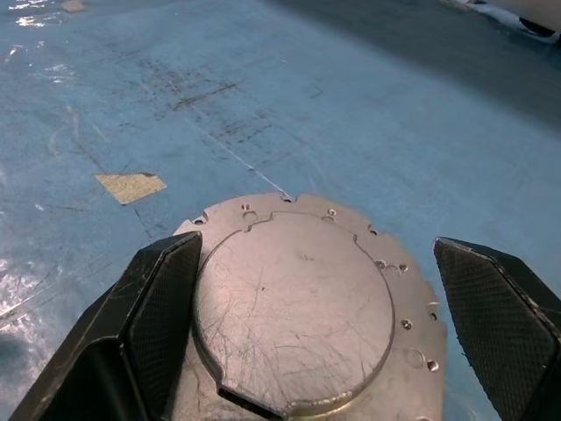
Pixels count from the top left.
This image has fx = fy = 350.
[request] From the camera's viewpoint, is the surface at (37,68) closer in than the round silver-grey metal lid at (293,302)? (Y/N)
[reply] N
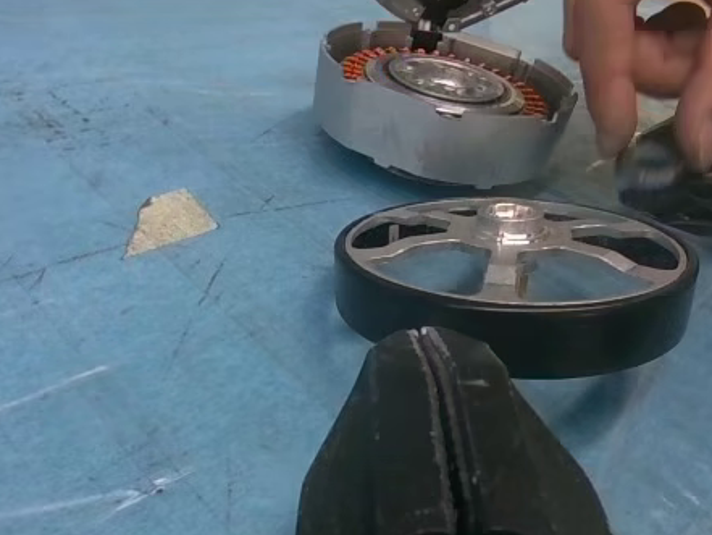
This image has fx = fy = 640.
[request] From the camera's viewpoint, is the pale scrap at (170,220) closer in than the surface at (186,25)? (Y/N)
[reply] Y
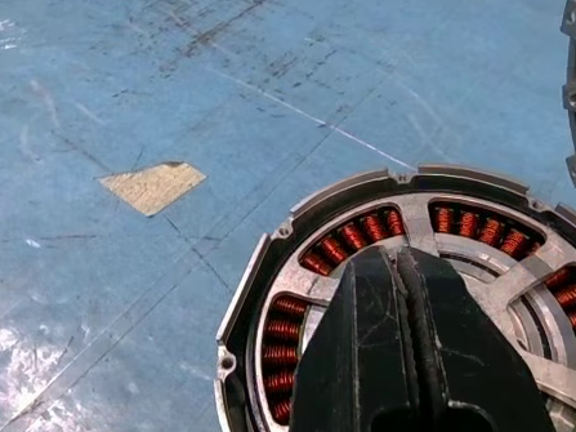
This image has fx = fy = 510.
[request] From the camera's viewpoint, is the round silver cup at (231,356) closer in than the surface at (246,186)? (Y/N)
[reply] Y
